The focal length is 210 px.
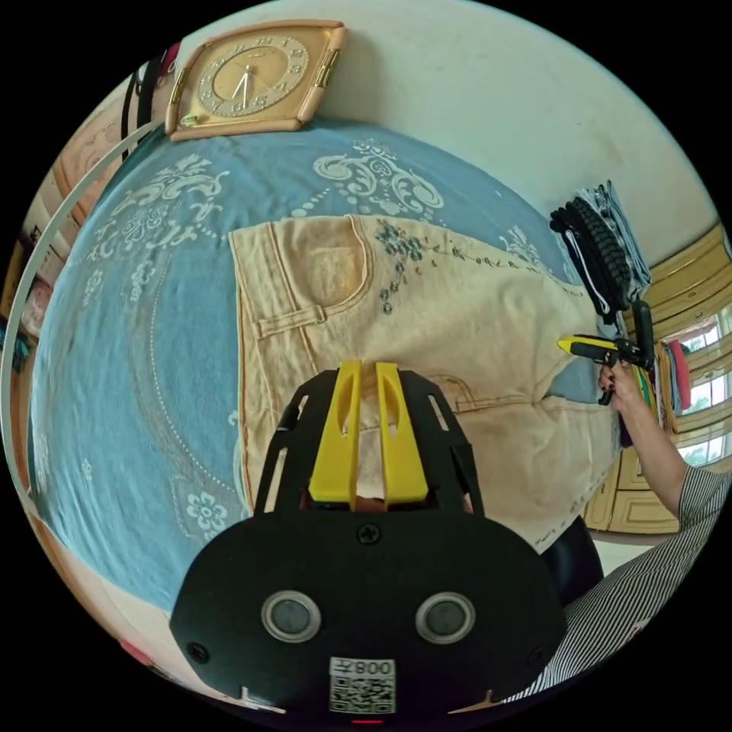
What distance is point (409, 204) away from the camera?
363 millimetres

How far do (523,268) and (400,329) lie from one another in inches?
16.58

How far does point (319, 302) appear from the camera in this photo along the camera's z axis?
24.2 centimetres

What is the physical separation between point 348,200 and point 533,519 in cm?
67.1

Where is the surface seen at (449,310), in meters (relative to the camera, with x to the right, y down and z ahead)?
(0.122, -0.093, 0.302)

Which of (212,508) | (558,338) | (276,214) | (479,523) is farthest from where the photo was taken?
(558,338)

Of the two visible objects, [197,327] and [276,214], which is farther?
[276,214]

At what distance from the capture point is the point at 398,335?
0.886 feet

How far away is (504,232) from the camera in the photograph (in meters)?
0.464

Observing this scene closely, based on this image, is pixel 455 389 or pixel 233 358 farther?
pixel 455 389

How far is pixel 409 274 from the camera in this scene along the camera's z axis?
28.8cm

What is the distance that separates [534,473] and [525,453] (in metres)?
0.053

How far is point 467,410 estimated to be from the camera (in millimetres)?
266

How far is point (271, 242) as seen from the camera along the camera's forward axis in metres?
0.221

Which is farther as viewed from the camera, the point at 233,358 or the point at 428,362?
the point at 428,362

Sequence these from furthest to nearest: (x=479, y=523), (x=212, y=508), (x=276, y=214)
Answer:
(x=276, y=214), (x=212, y=508), (x=479, y=523)

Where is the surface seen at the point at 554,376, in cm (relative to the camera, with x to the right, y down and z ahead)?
(42.4, 0.9, 37.8)

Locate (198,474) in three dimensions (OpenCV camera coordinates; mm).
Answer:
(-187, 113, 176)

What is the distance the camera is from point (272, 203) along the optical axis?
272mm

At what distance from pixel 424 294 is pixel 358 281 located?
0.099 meters

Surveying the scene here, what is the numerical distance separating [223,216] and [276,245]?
0.501 feet

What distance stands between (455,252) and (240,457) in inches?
17.70

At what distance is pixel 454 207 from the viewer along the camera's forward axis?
410 millimetres
